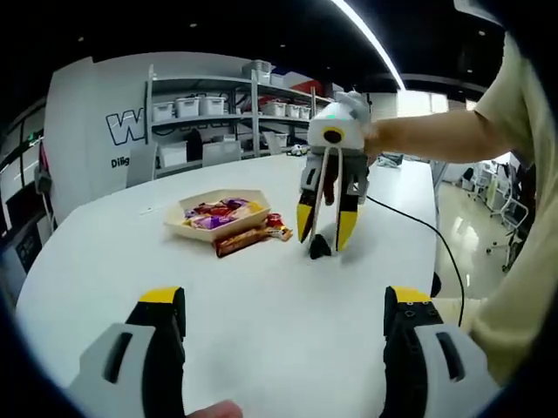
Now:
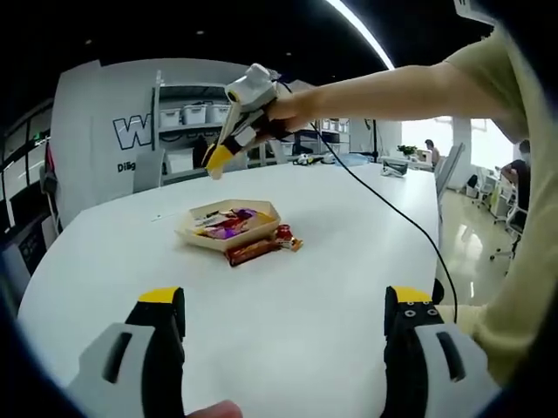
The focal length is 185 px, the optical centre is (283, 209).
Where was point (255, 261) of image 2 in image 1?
[244, 252]
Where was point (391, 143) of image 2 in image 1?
hidden
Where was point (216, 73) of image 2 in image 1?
[210, 65]
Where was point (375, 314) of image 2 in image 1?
[370, 308]
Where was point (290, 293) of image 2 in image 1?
[279, 286]
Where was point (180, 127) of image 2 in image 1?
[173, 120]
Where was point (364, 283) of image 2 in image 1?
[358, 274]
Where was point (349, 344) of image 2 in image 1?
[341, 341]
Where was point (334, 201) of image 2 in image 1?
hidden
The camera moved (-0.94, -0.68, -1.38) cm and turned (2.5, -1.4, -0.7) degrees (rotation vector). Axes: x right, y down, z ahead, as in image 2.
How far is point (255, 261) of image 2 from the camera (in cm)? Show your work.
Same point in image 1: (244, 252)
Lens distortion: small
Corrected for the turn = (244, 252) rotated by (-2.5, 1.4, 0.7) degrees = (248, 260)
Disparity in x = 248 - 255 = -7 px, too small to triangulate
Depth by eye ~ 26.5 cm
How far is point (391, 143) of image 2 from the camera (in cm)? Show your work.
Same point in image 1: hidden, so can't triangulate
Depth by eye ~ 429.1 cm
